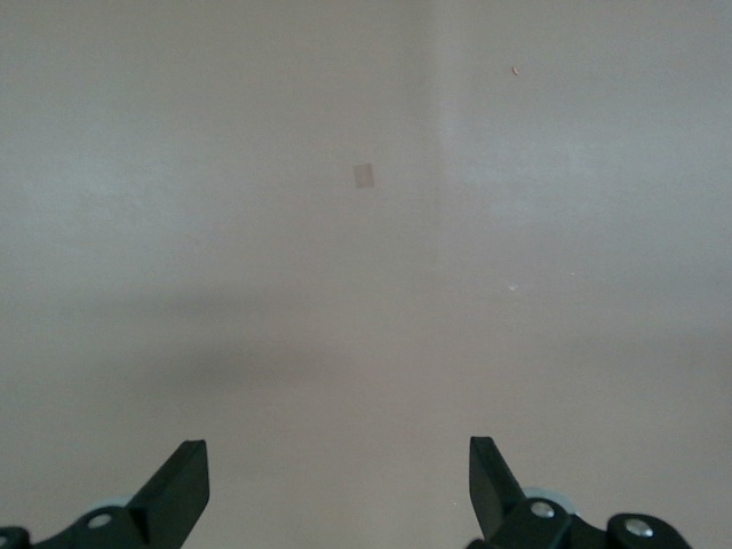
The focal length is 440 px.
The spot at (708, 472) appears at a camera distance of 62.0 cm.
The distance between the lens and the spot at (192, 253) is 58.2 cm.
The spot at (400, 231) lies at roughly 57.9 cm from the camera.
